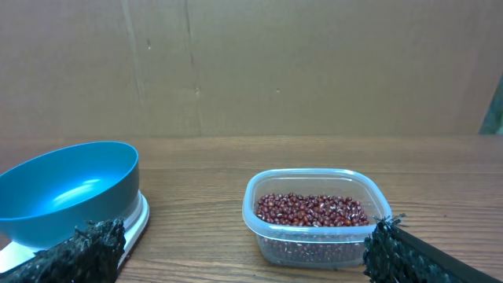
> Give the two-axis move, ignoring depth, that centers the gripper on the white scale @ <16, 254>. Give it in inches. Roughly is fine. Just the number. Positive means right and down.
(-11, 7)
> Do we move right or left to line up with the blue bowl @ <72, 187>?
left
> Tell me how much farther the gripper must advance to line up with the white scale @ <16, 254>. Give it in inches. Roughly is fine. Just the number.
6
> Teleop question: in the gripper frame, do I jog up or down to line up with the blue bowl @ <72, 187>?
down
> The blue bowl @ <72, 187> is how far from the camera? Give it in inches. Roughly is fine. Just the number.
15
